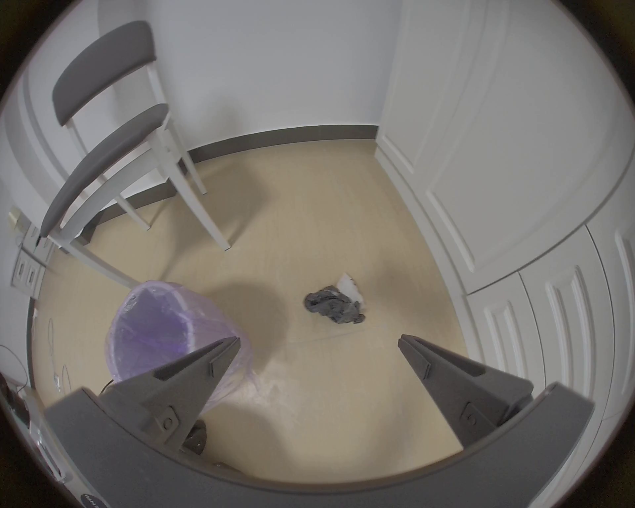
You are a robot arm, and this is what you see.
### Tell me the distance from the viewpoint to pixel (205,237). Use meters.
around 0.572 m

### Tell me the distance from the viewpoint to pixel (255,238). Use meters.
around 0.570 m

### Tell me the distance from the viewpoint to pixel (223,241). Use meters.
around 0.514 m

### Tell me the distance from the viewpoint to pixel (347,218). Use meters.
around 0.615 m

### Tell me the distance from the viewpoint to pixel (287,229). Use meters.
around 0.589 m

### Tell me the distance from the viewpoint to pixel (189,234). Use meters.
around 0.579 m

